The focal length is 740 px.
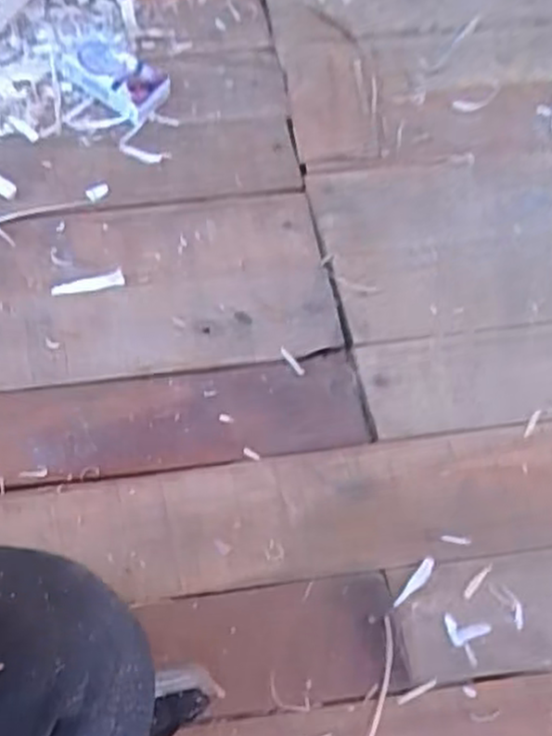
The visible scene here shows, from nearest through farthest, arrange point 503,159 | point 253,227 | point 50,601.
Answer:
point 50,601
point 253,227
point 503,159

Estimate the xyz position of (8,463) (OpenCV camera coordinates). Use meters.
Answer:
(-0.213, 0.076, 0.568)

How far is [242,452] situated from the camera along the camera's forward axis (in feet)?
2.010

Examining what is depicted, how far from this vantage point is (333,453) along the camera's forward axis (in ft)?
2.061

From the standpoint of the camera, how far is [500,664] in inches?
21.91

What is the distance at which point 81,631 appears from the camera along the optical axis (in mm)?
289

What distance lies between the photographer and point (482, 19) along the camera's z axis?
0.901 meters

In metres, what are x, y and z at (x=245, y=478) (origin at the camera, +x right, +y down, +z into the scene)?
(-0.026, 0.092, 0.603)

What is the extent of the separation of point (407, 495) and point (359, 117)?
38.5cm

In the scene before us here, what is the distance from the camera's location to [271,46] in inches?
33.26

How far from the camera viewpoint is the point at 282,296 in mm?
694

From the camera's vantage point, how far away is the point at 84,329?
2.088 feet

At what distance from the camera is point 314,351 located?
0.680 meters

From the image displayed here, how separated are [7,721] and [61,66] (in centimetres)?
67.1

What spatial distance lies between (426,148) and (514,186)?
88 mm

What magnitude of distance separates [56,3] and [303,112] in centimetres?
27.7

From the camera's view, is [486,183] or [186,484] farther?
[486,183]

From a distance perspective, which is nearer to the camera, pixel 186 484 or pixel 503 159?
pixel 186 484

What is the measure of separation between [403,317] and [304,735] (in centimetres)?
36.7

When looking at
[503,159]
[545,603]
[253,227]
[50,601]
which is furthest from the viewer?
[503,159]

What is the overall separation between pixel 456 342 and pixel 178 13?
1.458 ft

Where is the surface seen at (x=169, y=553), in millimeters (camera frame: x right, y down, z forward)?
(-81, 143, 550)

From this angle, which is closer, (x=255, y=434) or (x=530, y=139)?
(x=255, y=434)
